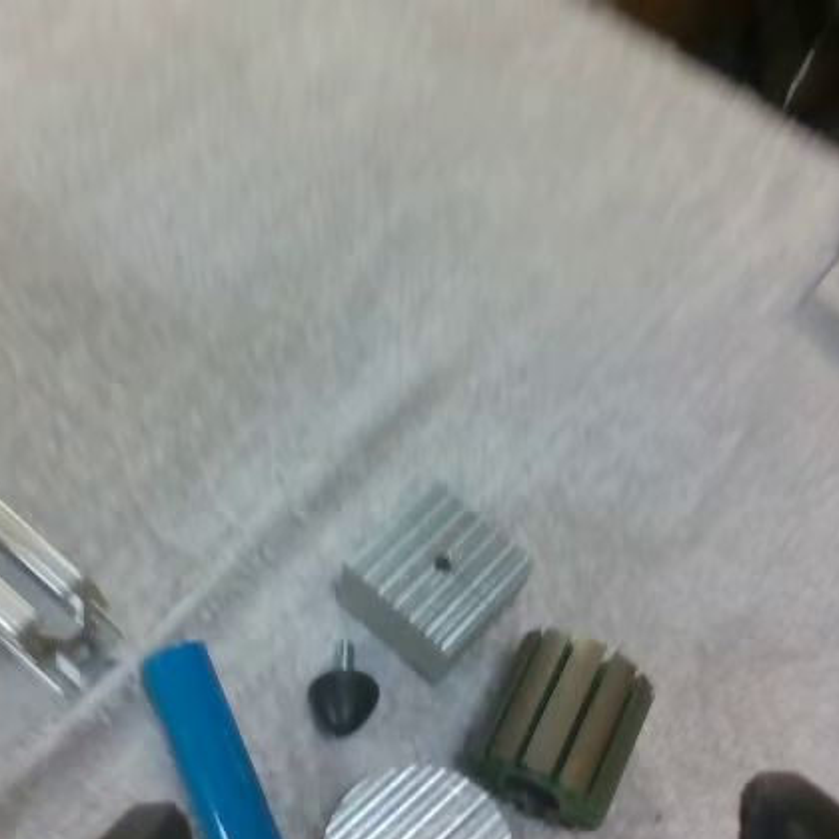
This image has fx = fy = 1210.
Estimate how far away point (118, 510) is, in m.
0.350
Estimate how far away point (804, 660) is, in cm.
37.1
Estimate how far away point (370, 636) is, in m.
0.353
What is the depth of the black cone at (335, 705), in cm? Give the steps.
Real size: about 1.9 cm
Edge pixels: (318, 730), (360, 671)
Size in pixels = sqrt((360 - 318)^2 + (730 - 671)^2) = 72 px
Distance from the camera = focal length * real size / size in pixels = 1210 * 1.9 / 72 = 31.9 cm
